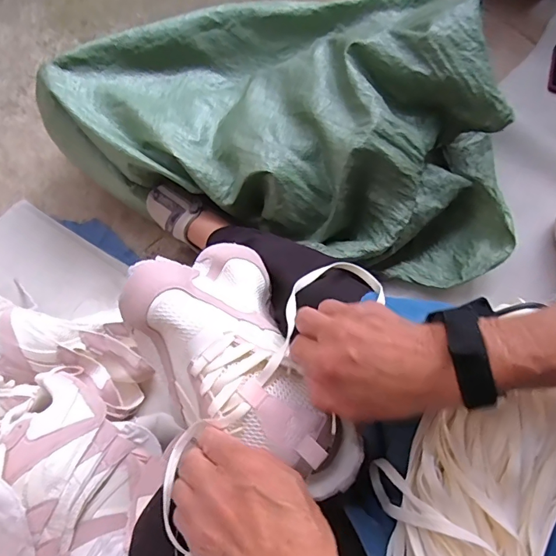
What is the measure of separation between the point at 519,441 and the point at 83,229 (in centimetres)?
80.4

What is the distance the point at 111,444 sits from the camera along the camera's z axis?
52.8 centimetres

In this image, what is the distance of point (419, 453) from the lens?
32.0cm

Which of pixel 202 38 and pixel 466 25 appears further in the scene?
pixel 202 38

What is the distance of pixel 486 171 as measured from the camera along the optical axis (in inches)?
32.04

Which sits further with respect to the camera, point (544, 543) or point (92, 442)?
point (92, 442)

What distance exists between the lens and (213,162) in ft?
2.436

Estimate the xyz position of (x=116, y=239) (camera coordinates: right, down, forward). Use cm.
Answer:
(-30.6, -7.4, 83.8)

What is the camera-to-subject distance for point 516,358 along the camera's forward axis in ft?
0.839

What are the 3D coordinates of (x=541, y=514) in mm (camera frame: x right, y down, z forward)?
(183, 165, 293)

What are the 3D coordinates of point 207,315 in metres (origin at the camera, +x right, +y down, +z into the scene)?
(-0.058, 0.031, 0.362)

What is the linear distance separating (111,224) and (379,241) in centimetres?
52.2

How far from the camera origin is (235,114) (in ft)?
2.458

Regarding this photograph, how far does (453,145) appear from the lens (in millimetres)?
825

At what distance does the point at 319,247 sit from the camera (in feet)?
2.329

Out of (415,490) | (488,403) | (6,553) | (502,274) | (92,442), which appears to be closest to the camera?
(488,403)

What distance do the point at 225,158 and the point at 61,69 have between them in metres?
0.305

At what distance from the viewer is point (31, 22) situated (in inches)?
45.07

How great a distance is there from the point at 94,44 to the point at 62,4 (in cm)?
63.0

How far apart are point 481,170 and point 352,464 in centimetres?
67.8

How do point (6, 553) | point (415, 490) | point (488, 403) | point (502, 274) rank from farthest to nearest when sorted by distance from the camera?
point (502, 274)
point (6, 553)
point (415, 490)
point (488, 403)

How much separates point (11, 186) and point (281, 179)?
59.3cm

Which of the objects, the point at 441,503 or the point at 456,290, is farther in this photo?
the point at 456,290
